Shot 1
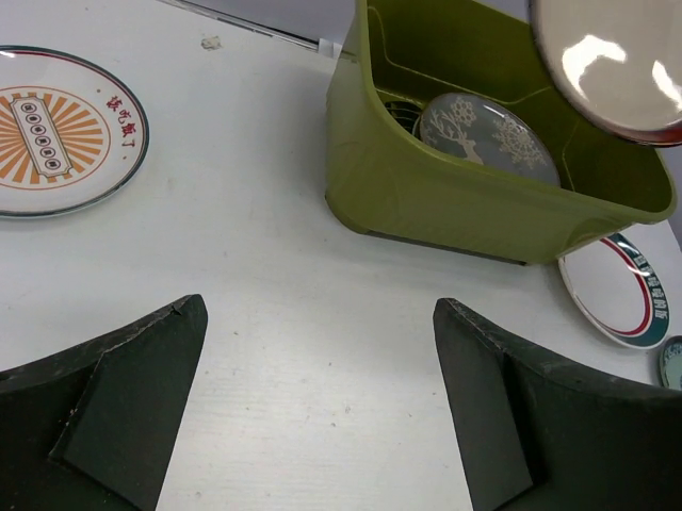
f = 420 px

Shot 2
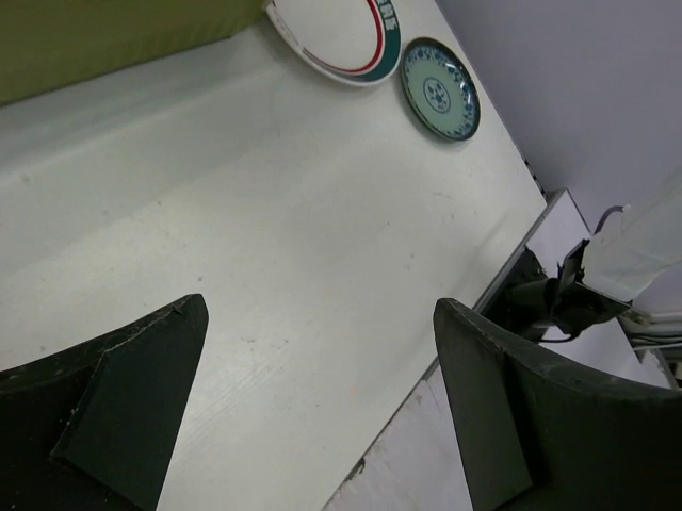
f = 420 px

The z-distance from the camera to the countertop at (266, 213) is 39.2 centimeters.
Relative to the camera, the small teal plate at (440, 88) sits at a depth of 58.6 centimeters.
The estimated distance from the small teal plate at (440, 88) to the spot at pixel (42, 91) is 47.6 centimeters.
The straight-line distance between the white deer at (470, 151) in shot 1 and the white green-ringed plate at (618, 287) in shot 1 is 31.1 centimeters.
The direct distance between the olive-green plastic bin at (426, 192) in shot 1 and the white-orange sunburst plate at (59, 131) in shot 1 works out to 36.5 centimeters.
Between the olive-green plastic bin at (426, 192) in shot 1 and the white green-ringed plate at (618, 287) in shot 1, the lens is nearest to the olive-green plastic bin.
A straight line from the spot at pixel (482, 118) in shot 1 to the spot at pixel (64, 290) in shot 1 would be 53.4 centimeters long.
